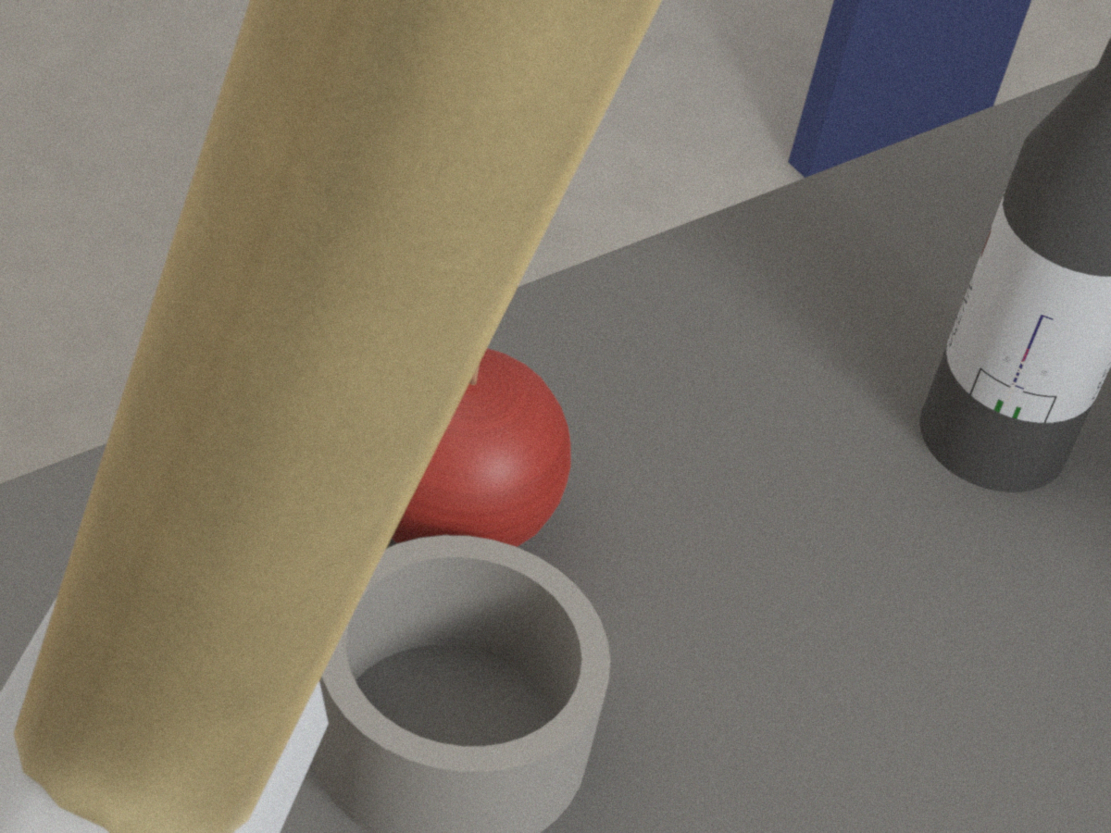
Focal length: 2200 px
[request] Compare the depth of the point at (679, 97) and the point at (907, 738). Which is farther?
[reply] point at (679, 97)
[request] Which is the closer of the two, the point at (1051, 478) or the point at (176, 573)?
[reply] point at (176, 573)
[request] Depth to the point at (992, 207), please. Report lengths in cm. Number only.
[reply] 97.6
[request] Checking: how far is the point at (543, 366) from my camera right now (cm)? Number only.
[reply] 86.6
[request] depth from camera for the point at (1092, 207)
Report lengths in cm. Number only.
[reply] 75.4
[request] The point at (679, 97) and the point at (543, 366): distance (cm)? Number only.
[reply] 154.1
